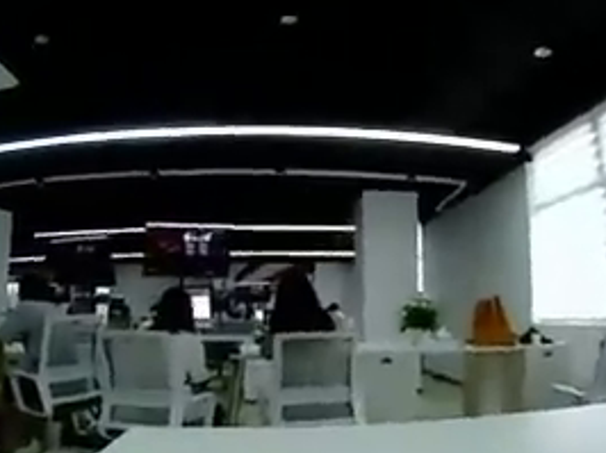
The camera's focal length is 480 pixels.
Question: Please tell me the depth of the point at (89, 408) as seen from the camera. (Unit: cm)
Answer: 270.1 centimeters

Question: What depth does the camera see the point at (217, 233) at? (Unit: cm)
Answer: 355.3 centimeters

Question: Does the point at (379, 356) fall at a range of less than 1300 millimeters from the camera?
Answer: no

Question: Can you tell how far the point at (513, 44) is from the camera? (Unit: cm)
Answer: 298.7 centimeters

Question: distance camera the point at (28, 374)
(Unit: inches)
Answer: 99.7 inches

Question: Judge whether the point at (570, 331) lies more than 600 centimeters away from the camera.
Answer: no

